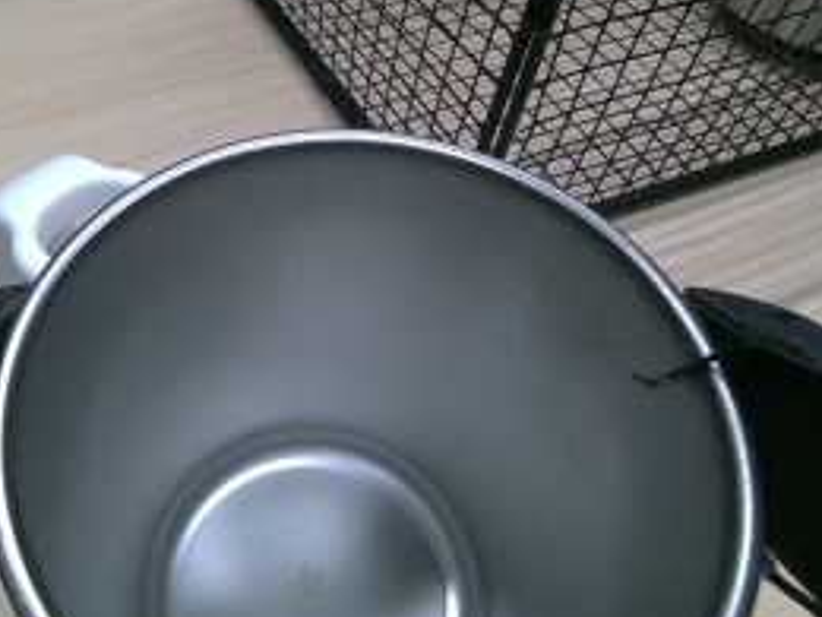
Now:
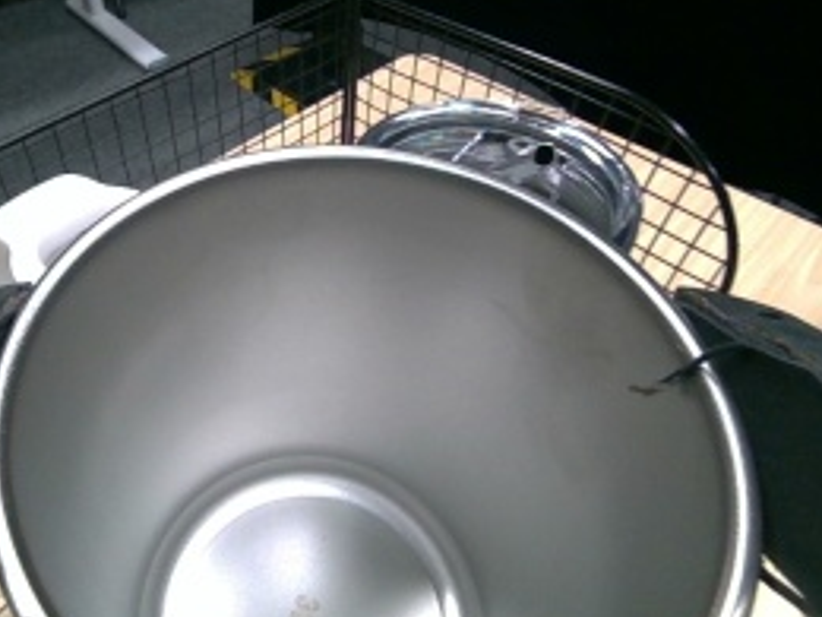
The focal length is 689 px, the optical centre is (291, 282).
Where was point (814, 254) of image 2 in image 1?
out of view
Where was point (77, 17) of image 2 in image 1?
out of view
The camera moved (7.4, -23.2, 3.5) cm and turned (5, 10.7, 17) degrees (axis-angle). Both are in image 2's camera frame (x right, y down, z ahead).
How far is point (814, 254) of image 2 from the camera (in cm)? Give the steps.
Match in image 1: out of view, so can't triangulate
Estimated depth ≈ 42.9 cm
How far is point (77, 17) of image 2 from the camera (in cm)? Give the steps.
Match in image 1: out of view, so can't triangulate
Estimated depth ≈ 203.5 cm
